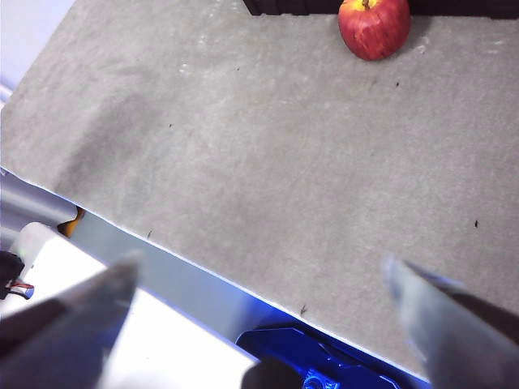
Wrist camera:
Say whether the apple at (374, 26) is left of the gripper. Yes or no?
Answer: no
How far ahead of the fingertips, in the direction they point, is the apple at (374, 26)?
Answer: around 26.8 cm
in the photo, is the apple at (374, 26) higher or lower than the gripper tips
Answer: higher
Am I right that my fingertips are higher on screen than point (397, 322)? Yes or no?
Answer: yes
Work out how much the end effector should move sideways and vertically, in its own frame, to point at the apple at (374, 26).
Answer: right by 10.4 cm / up by 9.4 cm
